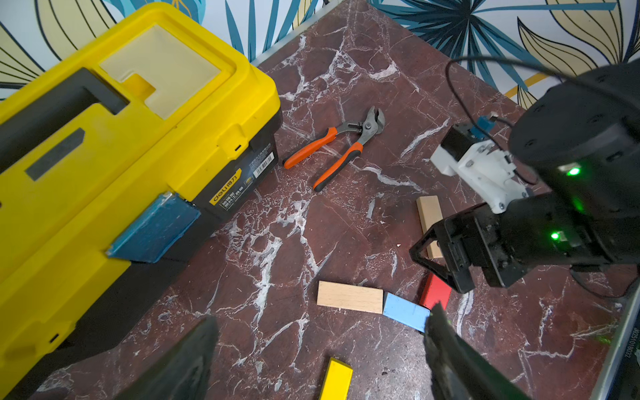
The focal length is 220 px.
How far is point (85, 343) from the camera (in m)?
0.221
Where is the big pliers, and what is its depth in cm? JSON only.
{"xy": [372, 127], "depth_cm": 39.7}
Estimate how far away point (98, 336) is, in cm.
23.2
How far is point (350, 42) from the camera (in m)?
0.475
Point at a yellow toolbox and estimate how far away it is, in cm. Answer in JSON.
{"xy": [138, 145], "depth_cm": 18.4}
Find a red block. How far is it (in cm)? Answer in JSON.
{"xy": [436, 292], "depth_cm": 31.3}
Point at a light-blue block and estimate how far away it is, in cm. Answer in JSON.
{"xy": [401, 310], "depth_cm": 30.5}
